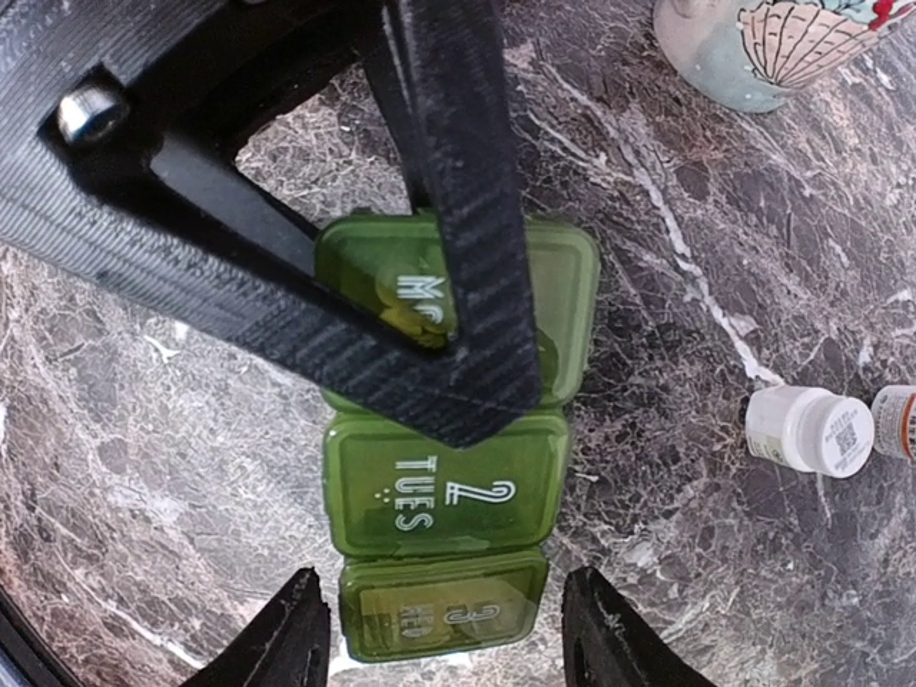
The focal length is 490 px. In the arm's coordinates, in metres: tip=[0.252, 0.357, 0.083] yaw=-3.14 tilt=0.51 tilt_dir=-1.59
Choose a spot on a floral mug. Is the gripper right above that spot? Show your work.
Floral mug: at (749, 53)
Spot straight below the gripper: (446, 593)
Gap right in the image ≈ 0.109 m
Gap up in the image ≈ 0.158 m
Image right, in the arm's axes = (cos(yaw), sin(yaw)) = (cos(-3.14), sin(-3.14)) = (-1.000, -0.002)
Image up, in the arm's axes = (-sin(yaw), cos(yaw)) = (0.002, -1.000)
Move = gap right * image right + gap up * image up = 0.109 * (-1.000, -0.002) + 0.158 * (0.002, -1.000) = (-0.109, -0.158) m
Target = tip + move = (0.252, 0.357) + (-0.109, -0.158) = (0.143, 0.199) m
Distance to move = sqrt((-0.109)^2 + (-0.158)^2) = 0.192 m
Lined up (within 0.02 m)? 0.192 >= 0.02, so no
